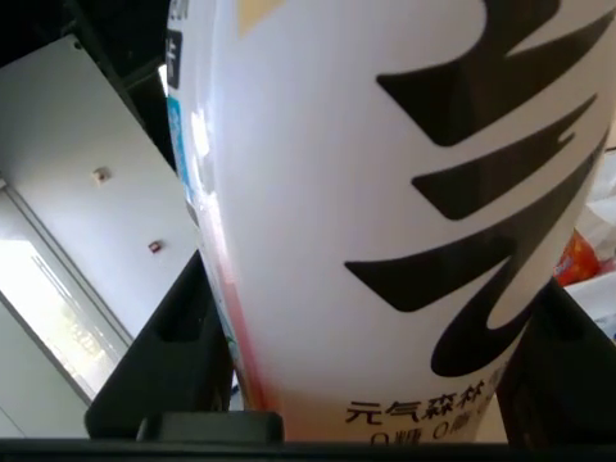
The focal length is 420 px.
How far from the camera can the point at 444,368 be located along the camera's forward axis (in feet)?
0.22

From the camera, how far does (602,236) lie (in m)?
0.53

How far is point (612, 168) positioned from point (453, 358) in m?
0.52

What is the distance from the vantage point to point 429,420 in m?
0.07

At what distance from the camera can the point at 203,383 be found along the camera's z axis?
2.88 inches

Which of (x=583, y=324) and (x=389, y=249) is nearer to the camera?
(x=389, y=249)

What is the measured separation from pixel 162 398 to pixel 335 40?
0.197 ft

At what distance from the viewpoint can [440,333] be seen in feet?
0.21

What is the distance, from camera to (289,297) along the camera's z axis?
0.06m

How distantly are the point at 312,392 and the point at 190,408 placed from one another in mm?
20

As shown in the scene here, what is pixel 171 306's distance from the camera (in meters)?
0.09

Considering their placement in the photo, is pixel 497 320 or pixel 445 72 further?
pixel 497 320

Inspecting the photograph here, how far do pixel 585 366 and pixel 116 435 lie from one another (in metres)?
0.08

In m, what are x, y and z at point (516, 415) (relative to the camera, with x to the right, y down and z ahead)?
(0.042, 0.037, 0.083)

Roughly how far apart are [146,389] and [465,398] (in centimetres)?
5.5

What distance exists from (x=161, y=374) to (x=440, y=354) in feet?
0.16

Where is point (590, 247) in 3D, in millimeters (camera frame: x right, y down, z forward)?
(355, 20, 513)

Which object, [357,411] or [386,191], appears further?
[357,411]

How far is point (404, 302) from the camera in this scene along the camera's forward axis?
60 mm

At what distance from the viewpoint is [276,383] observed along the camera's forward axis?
0.07 meters

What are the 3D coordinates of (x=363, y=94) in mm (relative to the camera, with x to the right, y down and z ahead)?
(6, -15, 47)
